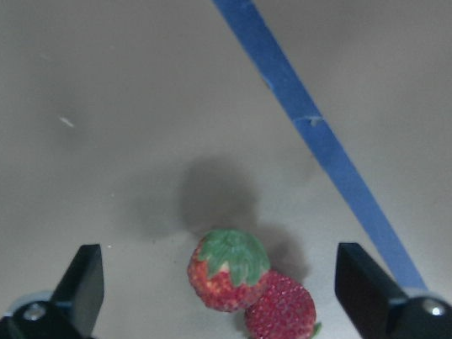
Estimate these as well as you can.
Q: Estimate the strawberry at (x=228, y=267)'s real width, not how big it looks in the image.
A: 31 mm.
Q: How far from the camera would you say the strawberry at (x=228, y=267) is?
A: 148 mm.
